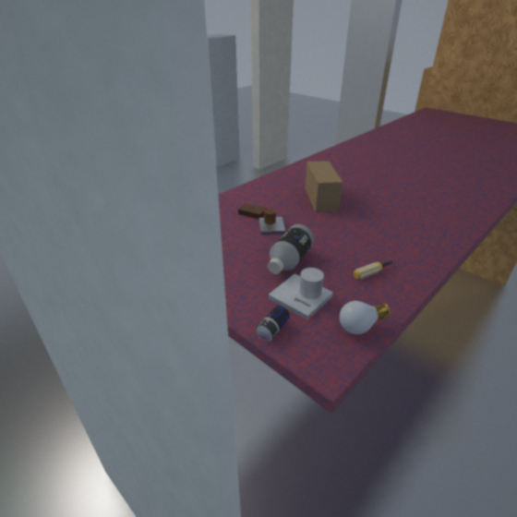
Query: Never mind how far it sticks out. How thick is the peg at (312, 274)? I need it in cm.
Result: 4 centimetres
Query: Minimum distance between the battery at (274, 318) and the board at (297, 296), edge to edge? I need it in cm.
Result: 3 centimetres
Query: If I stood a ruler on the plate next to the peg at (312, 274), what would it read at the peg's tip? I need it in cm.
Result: 4 centimetres
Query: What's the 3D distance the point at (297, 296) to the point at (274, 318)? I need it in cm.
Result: 10 centimetres
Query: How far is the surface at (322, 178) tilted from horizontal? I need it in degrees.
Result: 2°
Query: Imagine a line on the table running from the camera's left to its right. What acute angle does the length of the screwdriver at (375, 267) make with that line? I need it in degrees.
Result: 29°
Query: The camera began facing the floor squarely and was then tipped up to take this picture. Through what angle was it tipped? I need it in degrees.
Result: 55°
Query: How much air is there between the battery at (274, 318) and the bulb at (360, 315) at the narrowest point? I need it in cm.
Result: 9 centimetres
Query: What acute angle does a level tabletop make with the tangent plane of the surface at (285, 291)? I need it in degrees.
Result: 0°
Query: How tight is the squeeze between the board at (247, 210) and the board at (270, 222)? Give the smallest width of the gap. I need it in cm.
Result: 1 centimetre
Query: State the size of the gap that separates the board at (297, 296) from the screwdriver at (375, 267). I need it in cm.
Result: 8 centimetres
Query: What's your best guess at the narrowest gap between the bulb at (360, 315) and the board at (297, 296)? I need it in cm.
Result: 5 centimetres
